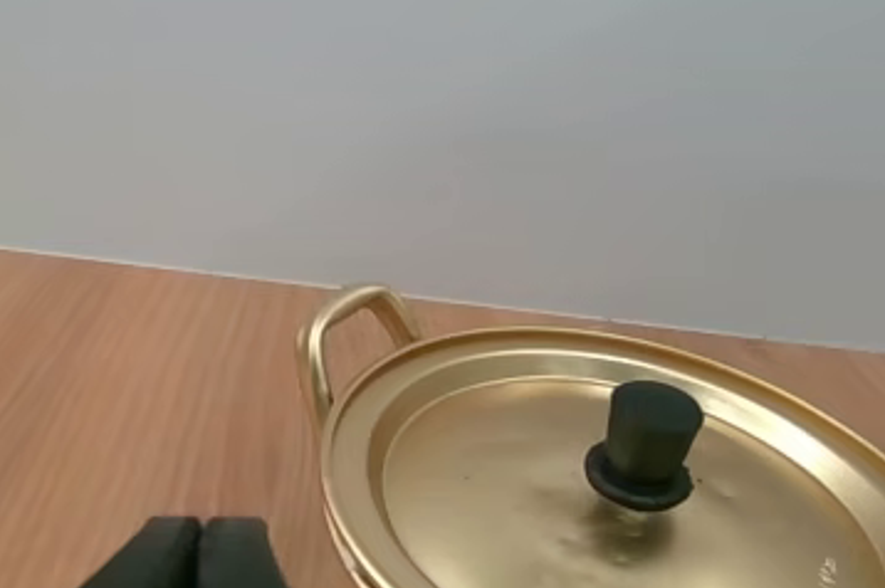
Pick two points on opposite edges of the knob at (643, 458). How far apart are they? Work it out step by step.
Real size ≈ 3.4 cm
Opposite edges: (625, 504), (673, 385)
Apparent size = √((673 - 625)² + (504 - 385)²) = 128 px
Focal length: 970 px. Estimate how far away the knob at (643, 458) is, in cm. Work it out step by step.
Distance = focal length × real size / apparent size = 970 × 3.4 / 128 = 25.8 cm
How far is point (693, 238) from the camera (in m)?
0.475
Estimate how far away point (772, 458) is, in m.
0.285
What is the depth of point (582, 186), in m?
0.468
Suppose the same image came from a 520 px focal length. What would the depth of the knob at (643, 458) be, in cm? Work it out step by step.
Distance = focal length × real size / apparent size = 520 × 3.4 / 128 = 13.8 cm
